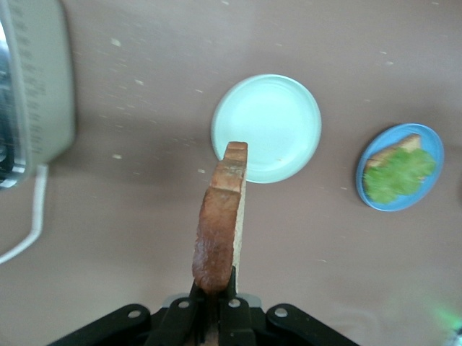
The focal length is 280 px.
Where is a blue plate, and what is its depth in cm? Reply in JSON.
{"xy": [432, 144], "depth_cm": 59.3}
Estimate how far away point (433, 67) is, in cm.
54.5
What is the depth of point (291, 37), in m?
0.48
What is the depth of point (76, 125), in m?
0.46
